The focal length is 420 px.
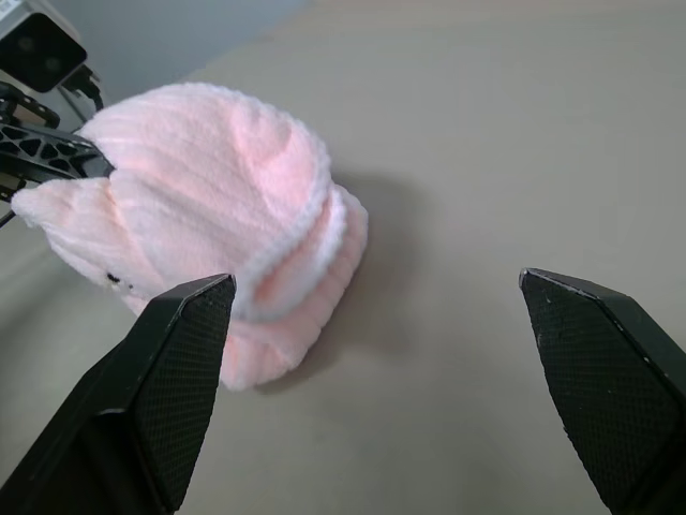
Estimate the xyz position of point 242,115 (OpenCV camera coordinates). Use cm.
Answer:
(-4.8, -7.1, 21.1)

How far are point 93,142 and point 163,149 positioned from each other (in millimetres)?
37

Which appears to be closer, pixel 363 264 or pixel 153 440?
pixel 153 440

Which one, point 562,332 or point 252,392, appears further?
point 252,392

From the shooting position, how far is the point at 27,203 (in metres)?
0.169

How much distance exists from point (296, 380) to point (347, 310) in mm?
42

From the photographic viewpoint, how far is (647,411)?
2.41 inches

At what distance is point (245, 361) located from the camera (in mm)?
177

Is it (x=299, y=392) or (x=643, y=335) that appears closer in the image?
(x=643, y=335)

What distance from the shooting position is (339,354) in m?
0.190

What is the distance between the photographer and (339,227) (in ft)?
0.636

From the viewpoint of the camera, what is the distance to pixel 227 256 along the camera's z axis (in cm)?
17.1

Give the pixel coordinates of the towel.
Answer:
(214,205)

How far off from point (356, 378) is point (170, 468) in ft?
0.389

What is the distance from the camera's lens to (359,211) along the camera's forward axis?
0.730 ft

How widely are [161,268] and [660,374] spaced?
0.504ft

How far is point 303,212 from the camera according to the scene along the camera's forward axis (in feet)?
0.627

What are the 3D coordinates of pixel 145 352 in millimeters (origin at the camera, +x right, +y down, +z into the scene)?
(-29, 15, 64)
